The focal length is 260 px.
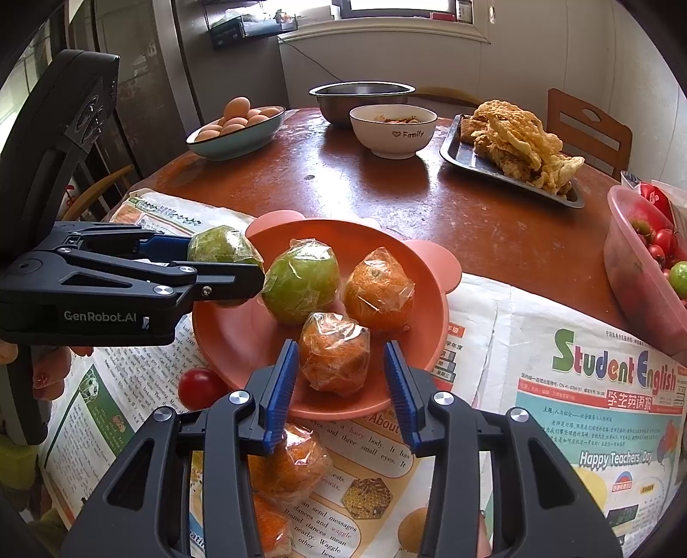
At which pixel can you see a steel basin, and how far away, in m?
(360, 98), 0.317 m

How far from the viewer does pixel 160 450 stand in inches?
1.84

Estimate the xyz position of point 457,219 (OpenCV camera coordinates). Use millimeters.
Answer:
(108, -58, 220)

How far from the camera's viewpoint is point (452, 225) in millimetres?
215

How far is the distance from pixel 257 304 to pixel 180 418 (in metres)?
0.110

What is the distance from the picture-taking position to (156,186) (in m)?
0.360

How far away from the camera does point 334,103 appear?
1.121 ft

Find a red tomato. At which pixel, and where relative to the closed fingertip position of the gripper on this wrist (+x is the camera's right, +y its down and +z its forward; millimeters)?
(199,388), offset (-76, 19, -12)

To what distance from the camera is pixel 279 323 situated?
16.1 centimetres

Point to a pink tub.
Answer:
[635,274]

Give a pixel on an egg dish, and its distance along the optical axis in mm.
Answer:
(236, 133), 317 mm

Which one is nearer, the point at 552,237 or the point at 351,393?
the point at 351,393

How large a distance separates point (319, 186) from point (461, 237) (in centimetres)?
15.8

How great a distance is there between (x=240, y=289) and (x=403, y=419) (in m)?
0.096

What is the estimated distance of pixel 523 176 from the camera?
0.245m

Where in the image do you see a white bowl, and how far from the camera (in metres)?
(393,133), 0.256 metres

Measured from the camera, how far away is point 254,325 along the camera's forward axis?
16.2 cm

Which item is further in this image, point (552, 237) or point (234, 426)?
point (552, 237)

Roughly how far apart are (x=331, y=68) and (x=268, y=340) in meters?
1.193

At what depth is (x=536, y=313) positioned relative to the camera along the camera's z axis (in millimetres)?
145

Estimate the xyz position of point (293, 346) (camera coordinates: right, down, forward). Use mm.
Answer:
(-20, 27, 109)

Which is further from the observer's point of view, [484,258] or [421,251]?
[484,258]
